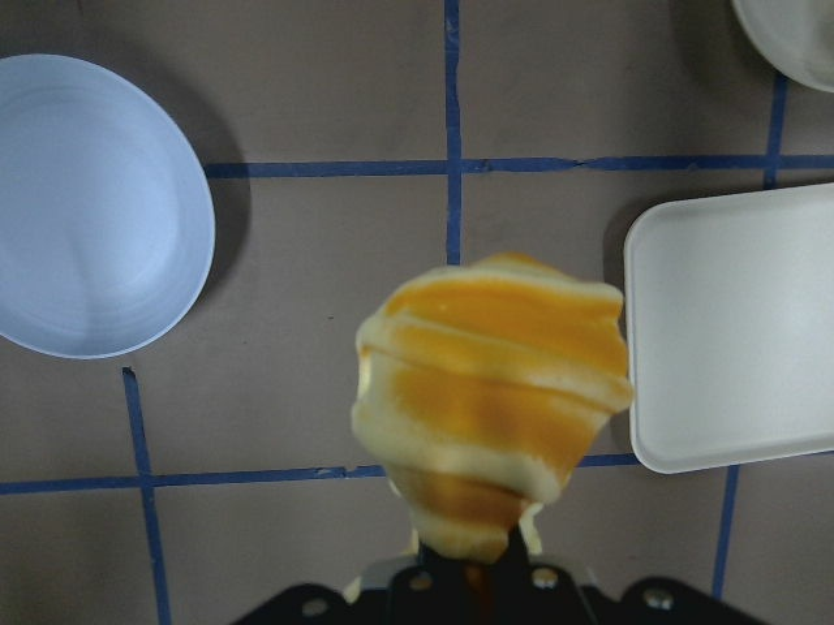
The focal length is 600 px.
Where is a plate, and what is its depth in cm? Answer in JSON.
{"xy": [108, 215], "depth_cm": 42.3}
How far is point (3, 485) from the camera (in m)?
0.47
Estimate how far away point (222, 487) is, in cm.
48.5
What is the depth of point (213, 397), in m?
0.47
